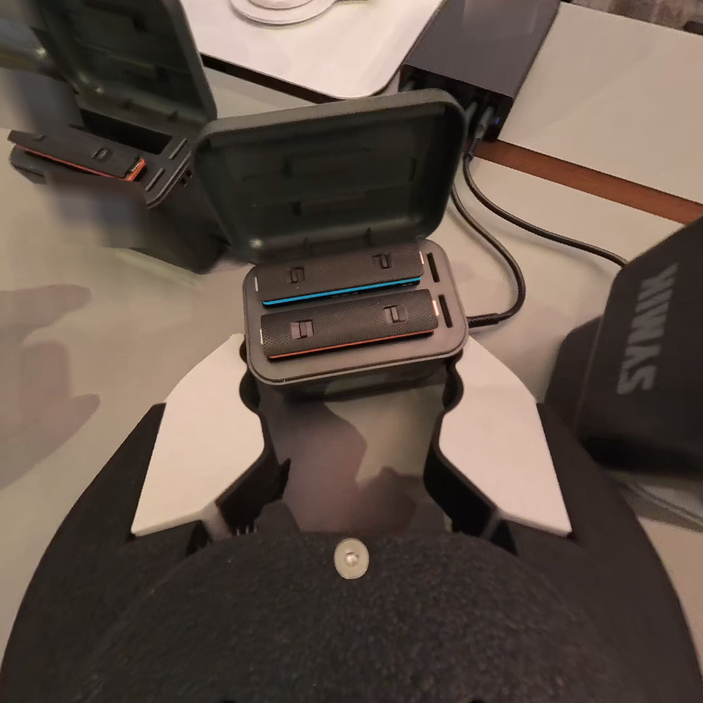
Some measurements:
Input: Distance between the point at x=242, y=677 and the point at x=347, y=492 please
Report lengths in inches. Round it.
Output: approximately 4 inches
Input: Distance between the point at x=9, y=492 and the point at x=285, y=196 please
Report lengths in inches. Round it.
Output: approximately 7 inches
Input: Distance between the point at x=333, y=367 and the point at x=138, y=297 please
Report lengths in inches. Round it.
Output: approximately 5 inches
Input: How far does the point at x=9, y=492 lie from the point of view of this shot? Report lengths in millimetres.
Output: approximately 132 millimetres
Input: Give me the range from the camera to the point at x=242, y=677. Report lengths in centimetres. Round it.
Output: approximately 4 centimetres
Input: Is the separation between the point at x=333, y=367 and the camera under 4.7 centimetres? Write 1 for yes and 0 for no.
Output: 0
